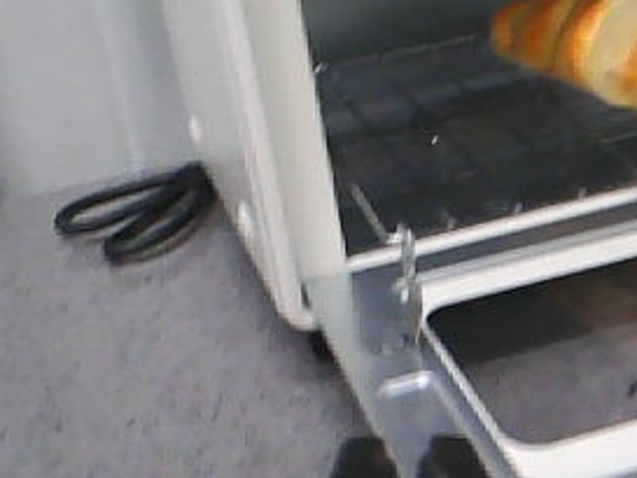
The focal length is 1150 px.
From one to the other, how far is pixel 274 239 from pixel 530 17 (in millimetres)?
148

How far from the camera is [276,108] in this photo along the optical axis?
14.96 inches

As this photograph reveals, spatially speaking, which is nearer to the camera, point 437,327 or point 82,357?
point 437,327

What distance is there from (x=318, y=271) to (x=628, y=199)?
12.3cm

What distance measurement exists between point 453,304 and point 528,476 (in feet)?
0.308

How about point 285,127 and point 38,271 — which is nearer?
point 285,127

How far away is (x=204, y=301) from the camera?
0.509 meters

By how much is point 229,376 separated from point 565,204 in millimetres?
145

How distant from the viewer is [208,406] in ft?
1.415

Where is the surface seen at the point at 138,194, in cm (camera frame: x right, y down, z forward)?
(-9.5, -2.4, 62.1)

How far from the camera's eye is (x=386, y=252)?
0.419m

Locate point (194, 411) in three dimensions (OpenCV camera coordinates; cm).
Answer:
(-4.5, 6.3, 43.0)

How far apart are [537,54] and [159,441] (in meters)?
0.208

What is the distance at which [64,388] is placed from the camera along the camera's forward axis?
46.2cm

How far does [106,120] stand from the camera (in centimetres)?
65.7

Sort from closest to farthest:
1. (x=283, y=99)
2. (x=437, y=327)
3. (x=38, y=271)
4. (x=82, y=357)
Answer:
(x=283, y=99) → (x=437, y=327) → (x=82, y=357) → (x=38, y=271)

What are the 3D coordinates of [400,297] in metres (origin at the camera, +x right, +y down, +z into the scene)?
(0.028, 0.020, 0.396)

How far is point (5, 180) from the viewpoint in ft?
2.165

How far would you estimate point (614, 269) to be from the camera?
469 mm

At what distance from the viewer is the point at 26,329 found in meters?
0.512

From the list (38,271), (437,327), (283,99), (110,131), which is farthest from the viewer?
(110,131)

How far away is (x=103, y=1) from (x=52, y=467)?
0.980ft

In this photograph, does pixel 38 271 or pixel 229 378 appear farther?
pixel 38 271
